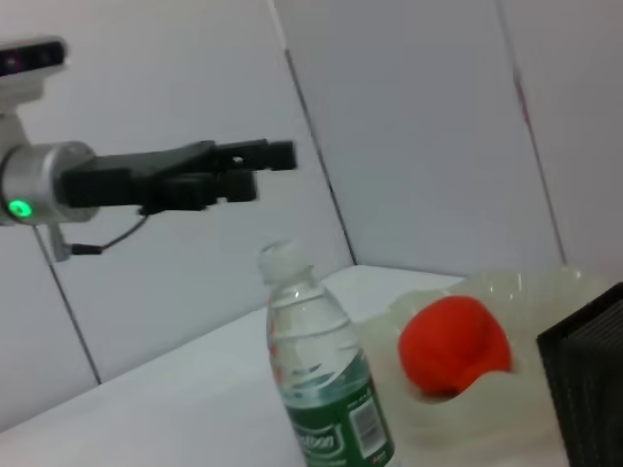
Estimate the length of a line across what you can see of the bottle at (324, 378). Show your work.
Actual span ≈ 5.9 cm
Endpoints: (280, 393), (369, 364)
Span in the image = sqrt((369 - 280)^2 + (393 - 364)^2) = 94 px
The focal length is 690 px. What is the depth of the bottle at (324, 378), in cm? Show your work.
Distance = focal length * actual span / span in the image = 690 * 5.9 / 94 = 43.3 cm
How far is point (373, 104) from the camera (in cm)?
82.0
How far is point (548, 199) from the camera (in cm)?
63.9
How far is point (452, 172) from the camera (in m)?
0.74
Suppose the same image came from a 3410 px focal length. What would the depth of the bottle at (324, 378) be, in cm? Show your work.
Distance = focal length * actual span / span in the image = 3410 * 5.9 / 94 = 214.0 cm
